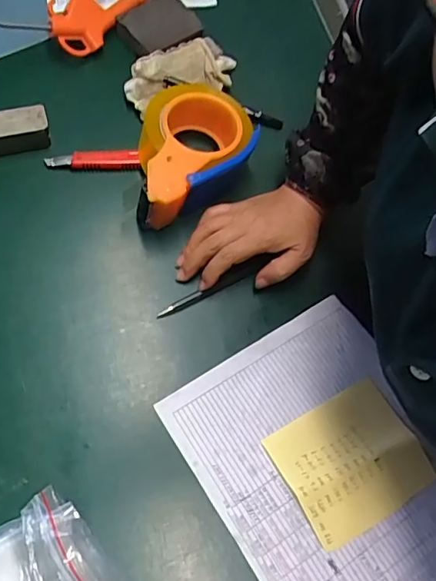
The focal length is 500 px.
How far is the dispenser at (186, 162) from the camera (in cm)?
49.8
